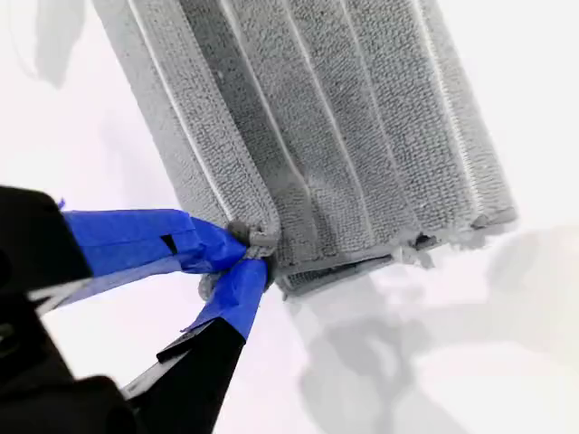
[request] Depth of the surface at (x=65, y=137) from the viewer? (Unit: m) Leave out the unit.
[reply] 0.249
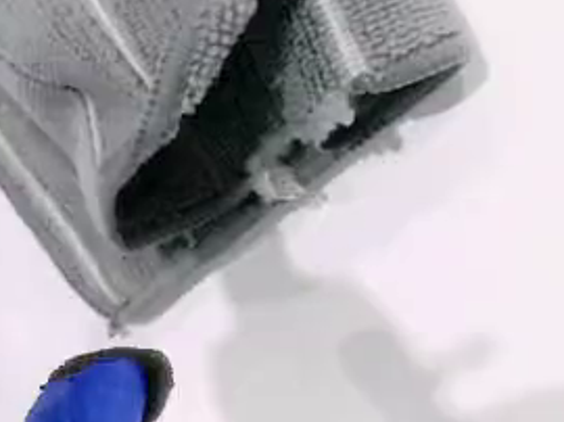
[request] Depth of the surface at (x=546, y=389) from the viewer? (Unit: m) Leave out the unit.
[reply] 0.181
